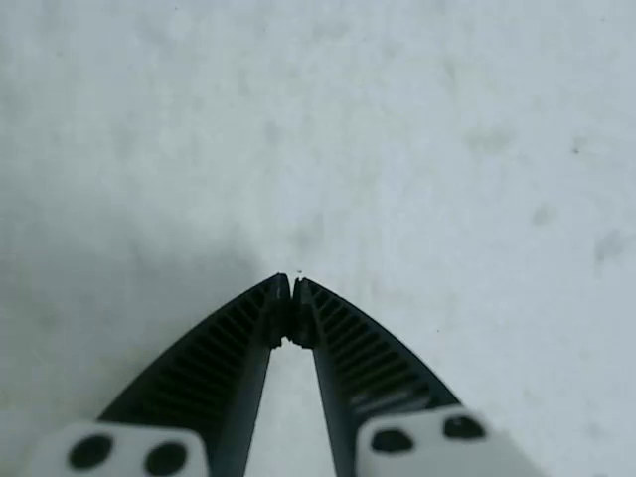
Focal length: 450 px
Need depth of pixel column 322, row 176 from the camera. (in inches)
Around 6.7 in
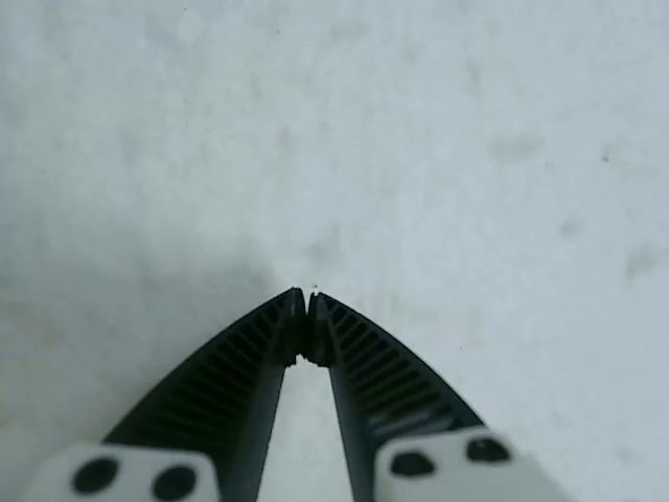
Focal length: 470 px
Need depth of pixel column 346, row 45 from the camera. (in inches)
Around 6.8 in
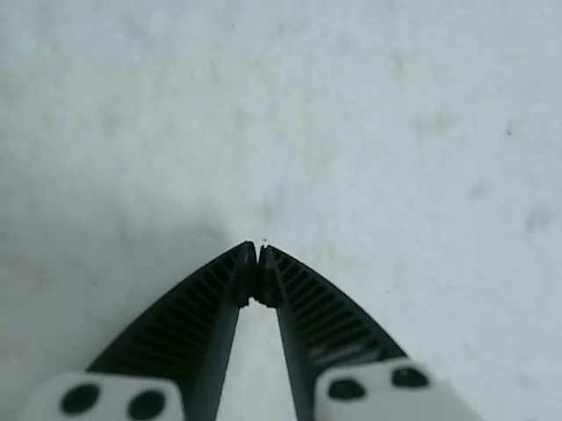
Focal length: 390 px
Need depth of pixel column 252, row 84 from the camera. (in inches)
Around 6.6 in
